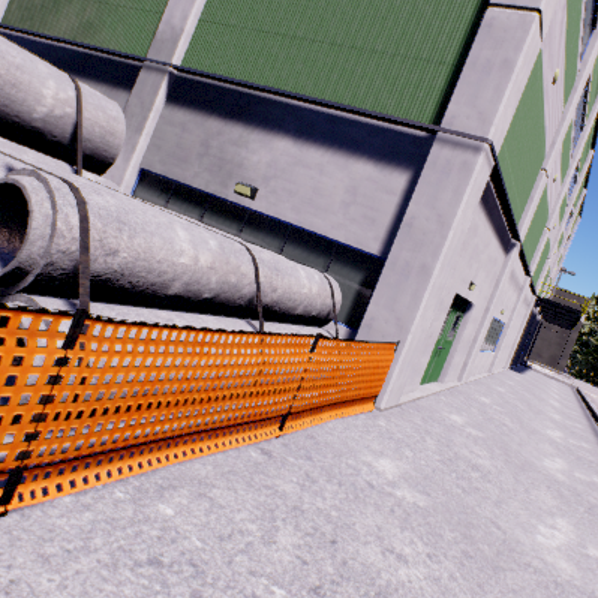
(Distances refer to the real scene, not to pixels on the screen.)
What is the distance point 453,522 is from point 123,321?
4367 mm

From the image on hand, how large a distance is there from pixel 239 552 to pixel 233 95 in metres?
10.0

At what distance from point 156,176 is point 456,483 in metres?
9.62

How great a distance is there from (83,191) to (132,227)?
1.64ft

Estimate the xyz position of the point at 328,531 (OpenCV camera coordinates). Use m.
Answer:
(0.28, 1.94, 4.14)

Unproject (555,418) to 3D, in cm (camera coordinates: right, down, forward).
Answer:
(993, 463, 1765)

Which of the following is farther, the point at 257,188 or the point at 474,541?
the point at 257,188

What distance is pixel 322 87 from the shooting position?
992 centimetres

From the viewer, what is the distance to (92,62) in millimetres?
13582

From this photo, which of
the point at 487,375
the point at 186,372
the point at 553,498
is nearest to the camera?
the point at 186,372

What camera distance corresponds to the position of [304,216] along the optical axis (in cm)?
980

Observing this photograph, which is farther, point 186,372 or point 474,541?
point 474,541

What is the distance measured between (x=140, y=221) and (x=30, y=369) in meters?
2.23

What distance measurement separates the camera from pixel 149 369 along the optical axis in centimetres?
356

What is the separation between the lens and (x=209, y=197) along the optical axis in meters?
11.2

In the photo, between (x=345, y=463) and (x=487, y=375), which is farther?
(x=487, y=375)

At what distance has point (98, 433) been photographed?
342cm

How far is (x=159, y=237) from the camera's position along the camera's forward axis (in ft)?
16.2

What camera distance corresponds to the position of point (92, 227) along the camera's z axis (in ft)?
14.0

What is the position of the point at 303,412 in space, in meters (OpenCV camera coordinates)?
(0.09, 1.40, 6.08)

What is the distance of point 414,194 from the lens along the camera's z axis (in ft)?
27.8

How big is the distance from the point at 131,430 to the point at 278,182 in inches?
292

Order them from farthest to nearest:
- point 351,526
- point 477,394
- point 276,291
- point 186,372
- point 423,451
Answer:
1. point 477,394
2. point 423,451
3. point 276,291
4. point 351,526
5. point 186,372
